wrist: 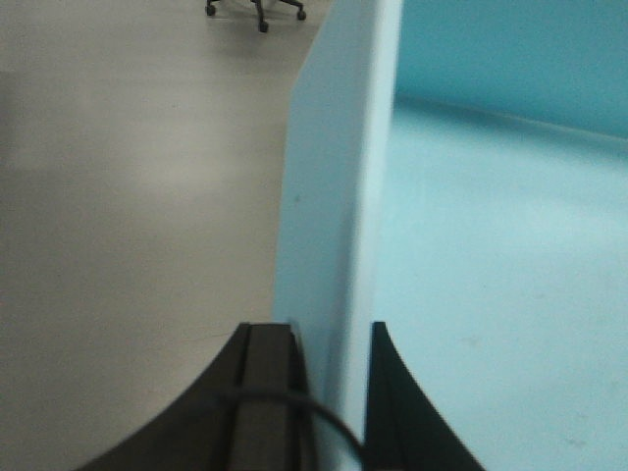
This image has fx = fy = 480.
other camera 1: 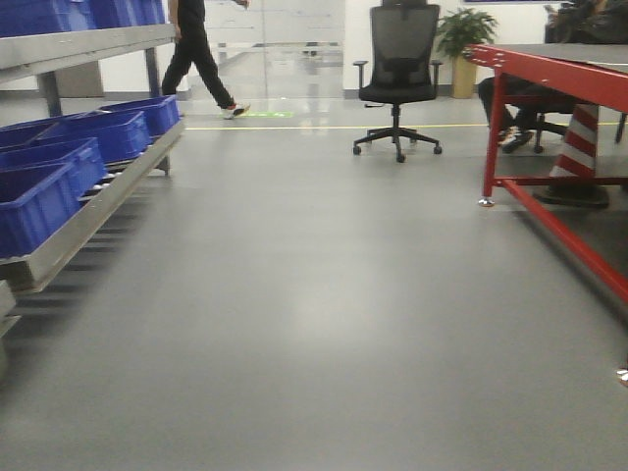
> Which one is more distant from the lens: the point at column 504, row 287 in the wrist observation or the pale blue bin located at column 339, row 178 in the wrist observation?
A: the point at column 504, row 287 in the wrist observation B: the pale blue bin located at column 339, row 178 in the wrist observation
A
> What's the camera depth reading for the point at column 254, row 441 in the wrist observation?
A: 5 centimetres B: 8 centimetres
B
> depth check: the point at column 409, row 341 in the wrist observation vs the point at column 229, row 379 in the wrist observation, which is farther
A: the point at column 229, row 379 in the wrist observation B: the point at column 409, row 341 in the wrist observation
B
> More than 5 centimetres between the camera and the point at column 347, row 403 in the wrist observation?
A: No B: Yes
B
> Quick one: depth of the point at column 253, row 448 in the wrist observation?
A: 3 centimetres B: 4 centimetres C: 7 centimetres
C
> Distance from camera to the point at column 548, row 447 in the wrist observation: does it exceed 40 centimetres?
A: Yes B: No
B
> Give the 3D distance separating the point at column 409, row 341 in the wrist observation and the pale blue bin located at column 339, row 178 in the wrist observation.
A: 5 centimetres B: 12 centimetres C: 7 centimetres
B
